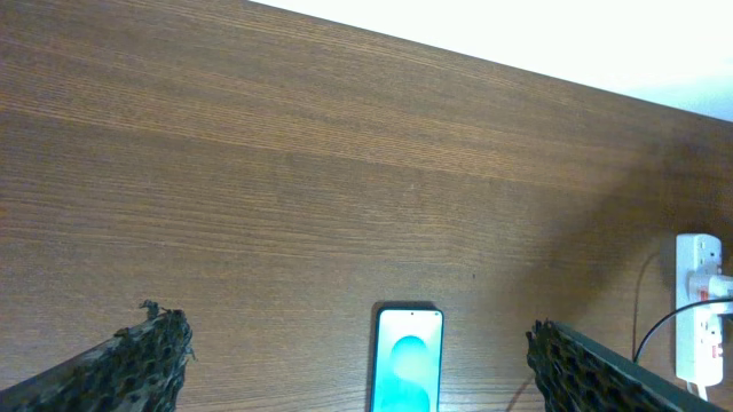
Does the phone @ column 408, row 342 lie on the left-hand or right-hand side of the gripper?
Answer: right
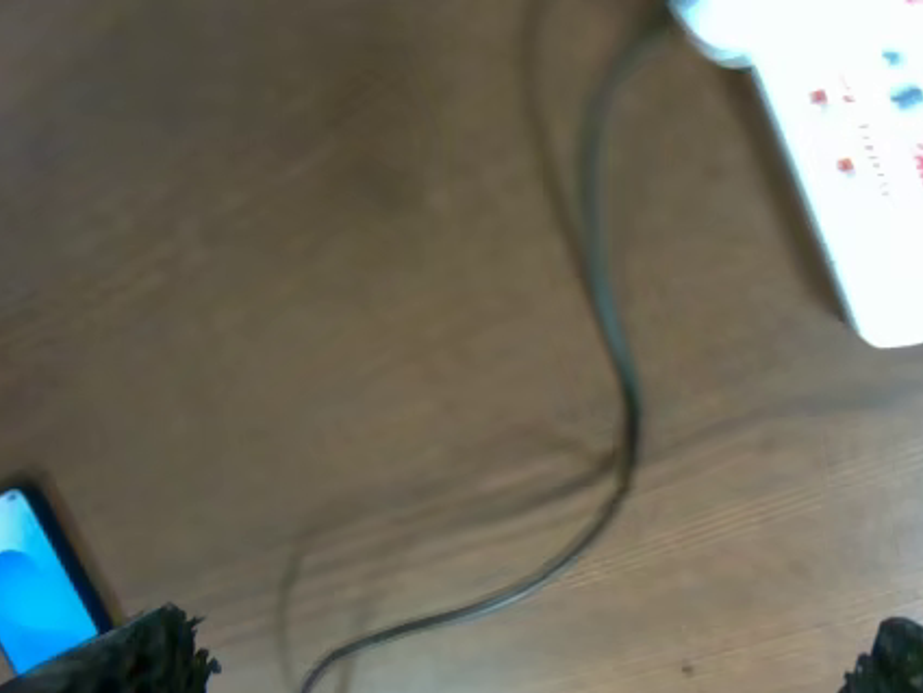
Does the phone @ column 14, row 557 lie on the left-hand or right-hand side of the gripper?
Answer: left
